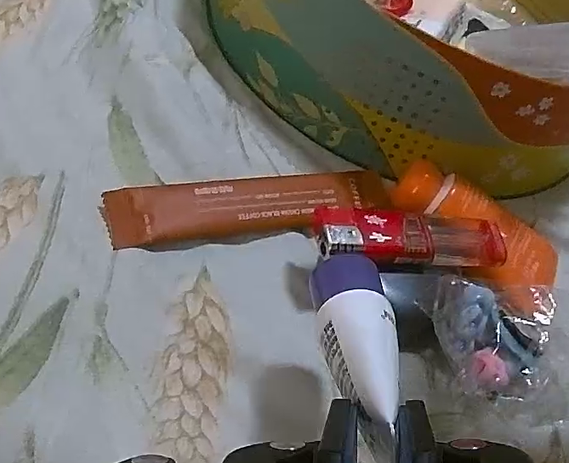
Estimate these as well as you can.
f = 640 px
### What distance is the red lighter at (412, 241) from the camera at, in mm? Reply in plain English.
In this image, the depth of the red lighter at (412, 241) is roughly 243 millimetres.

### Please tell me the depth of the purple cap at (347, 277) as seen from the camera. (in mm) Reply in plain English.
The range from the camera to the purple cap at (347, 277) is 183 millimetres.

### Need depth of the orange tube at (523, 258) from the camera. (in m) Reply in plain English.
From the viewpoint of this photo, the orange tube at (523, 258) is 0.289 metres away.

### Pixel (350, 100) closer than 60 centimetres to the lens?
Yes

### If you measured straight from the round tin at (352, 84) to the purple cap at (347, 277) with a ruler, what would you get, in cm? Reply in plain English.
Measured point to point, the round tin at (352, 84) and the purple cap at (347, 277) are 12.2 centimetres apart.

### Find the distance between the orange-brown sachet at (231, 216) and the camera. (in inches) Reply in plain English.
Relative to the camera, the orange-brown sachet at (231, 216) sits at a depth of 10.0 inches.

